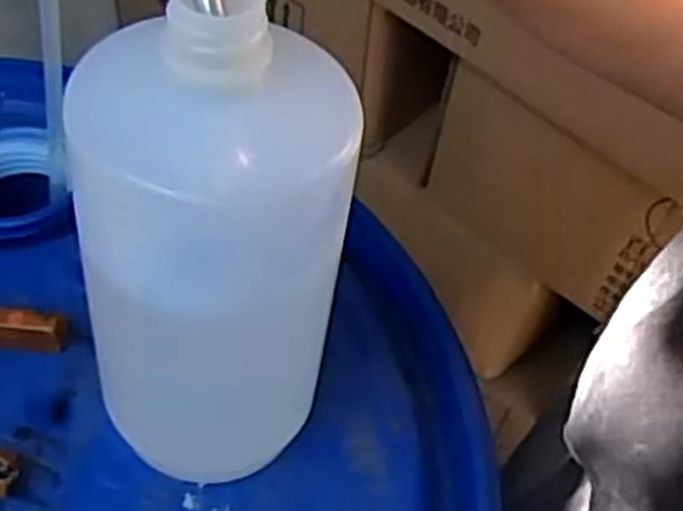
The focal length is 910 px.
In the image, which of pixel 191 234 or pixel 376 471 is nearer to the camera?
pixel 191 234

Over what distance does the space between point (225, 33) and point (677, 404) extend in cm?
15.0

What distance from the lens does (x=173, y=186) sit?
0.249 meters

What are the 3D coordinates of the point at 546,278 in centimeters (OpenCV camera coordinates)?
(23.6, 2.8, 106.1)

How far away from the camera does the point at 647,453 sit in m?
0.222

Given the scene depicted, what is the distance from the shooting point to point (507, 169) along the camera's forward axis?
43.93 inches

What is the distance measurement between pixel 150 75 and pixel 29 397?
0.192m

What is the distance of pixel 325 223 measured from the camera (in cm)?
27.1

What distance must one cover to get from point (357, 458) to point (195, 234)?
17.6 cm

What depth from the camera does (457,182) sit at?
112.5cm

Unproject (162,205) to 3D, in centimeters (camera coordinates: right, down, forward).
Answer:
(-5.0, -1.4, 25.1)

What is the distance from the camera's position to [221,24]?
24.3 cm

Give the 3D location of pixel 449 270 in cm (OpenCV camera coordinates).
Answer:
(12.8, 1.9, 109.4)

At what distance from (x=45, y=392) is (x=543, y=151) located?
2.697ft

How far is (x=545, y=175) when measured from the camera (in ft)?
3.610

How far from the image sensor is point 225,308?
0.911 feet

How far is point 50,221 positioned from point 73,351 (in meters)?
0.101

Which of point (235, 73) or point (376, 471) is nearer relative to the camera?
point (235, 73)

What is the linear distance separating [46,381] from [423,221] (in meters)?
0.752

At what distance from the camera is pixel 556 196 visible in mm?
1087
